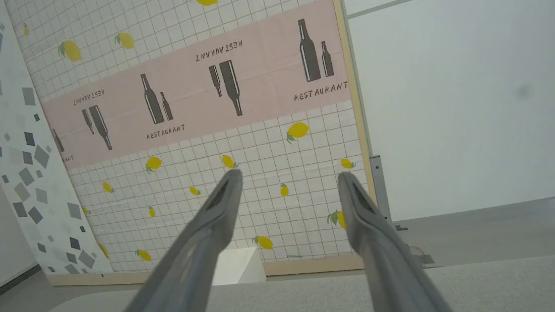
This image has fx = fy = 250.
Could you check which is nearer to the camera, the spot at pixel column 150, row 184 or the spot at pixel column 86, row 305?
spot at pixel column 86, row 305
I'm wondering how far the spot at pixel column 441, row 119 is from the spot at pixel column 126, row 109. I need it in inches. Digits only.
47.0
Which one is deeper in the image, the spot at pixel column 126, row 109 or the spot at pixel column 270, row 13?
spot at pixel column 126, row 109
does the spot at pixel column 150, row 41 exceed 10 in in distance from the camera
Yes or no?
Yes.
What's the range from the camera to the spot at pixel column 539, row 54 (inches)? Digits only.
30.9
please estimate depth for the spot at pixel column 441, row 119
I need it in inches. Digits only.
35.5
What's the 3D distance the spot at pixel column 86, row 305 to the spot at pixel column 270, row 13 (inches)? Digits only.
35.2
